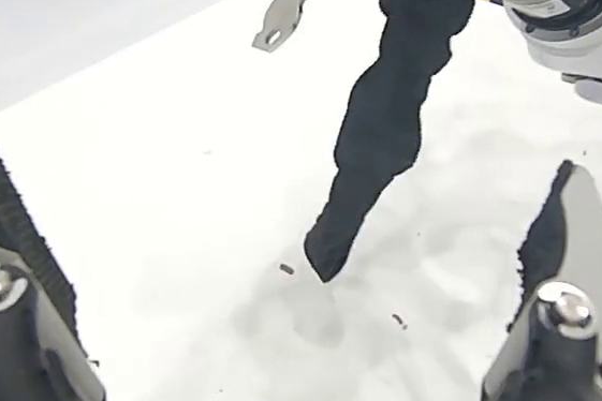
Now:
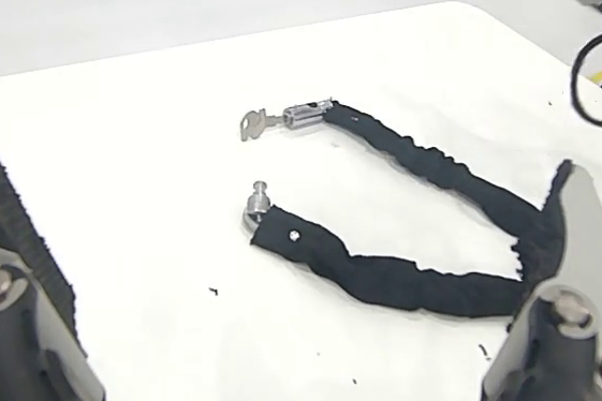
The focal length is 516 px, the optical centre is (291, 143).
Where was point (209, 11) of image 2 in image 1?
[101, 35]
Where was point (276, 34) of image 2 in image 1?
[129, 54]
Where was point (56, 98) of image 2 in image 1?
out of view
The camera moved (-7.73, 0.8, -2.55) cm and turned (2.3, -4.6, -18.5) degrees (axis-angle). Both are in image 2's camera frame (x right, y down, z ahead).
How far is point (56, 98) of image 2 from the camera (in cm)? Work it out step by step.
In image 1: out of view, so can't triangulate
Estimated depth ≈ 41.3 cm
